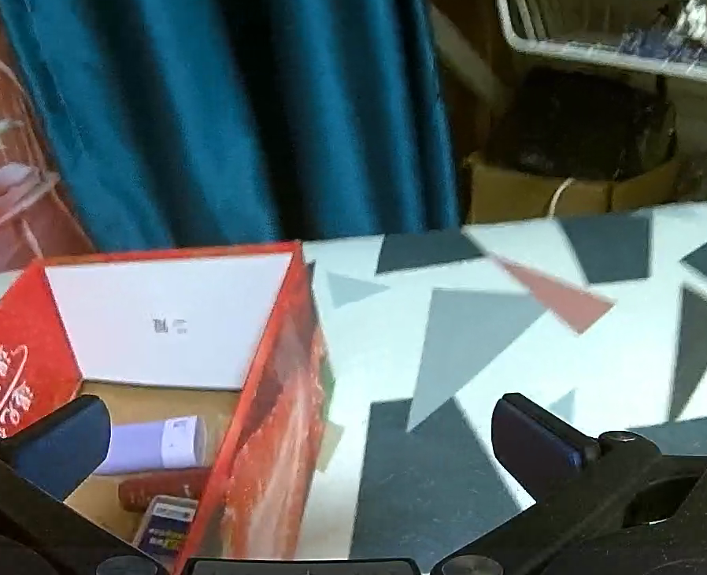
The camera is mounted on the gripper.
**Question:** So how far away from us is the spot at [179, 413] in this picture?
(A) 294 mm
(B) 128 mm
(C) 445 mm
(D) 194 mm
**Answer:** C

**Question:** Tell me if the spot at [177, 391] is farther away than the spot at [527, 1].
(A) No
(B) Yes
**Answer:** A

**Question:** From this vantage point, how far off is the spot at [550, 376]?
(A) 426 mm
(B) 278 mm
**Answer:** A

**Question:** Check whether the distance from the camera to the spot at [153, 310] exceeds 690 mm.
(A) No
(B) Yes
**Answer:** A

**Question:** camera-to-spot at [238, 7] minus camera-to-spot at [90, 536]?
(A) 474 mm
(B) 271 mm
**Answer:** A

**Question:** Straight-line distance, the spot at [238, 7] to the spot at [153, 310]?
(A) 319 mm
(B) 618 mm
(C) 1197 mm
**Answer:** A

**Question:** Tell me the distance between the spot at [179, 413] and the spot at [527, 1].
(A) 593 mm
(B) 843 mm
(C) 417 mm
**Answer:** A

